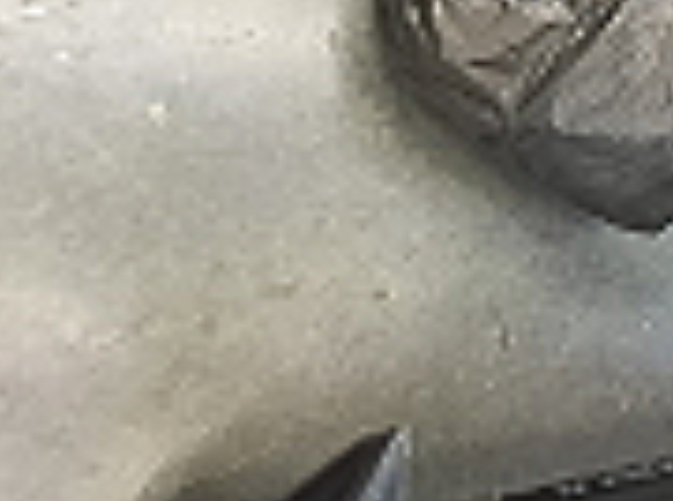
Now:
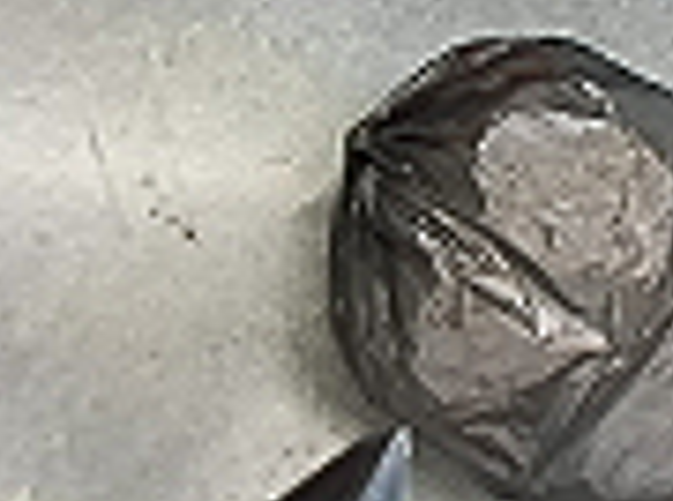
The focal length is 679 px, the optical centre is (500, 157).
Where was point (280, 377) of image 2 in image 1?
[337, 69]
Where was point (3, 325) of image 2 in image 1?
out of view
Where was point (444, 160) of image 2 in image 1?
out of view
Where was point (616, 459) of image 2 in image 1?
[573, 106]
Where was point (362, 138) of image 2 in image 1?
out of view
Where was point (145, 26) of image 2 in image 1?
out of view
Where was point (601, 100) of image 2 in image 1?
out of view
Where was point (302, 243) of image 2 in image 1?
out of view
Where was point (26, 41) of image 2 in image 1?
out of view
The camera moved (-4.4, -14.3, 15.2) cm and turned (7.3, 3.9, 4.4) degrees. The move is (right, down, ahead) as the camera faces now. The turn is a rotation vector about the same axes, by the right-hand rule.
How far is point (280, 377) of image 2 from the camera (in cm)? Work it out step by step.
In image 1: (337, 69)
Lens distortion: small
Without the rotation = (337, 69) rotated by (-7.3, -3.9, -4.4) degrees = (286, 170)
Disparity in y = 170 - 377 = -207 px
Pixels from centre = 170 - 157 = 13 px
Depth = (focal length * move down - pixels from centre * move ahead) / disparity = (679 * (-14.3) - 13 * 15.2) / (-207) = (-9709.7 - 197.6) / (-207) = -9907.3 / (-207) = 47.9 cm
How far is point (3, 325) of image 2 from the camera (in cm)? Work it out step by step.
In image 1: out of view, so can't triangulate
Estimated depth ~ 41.4 cm
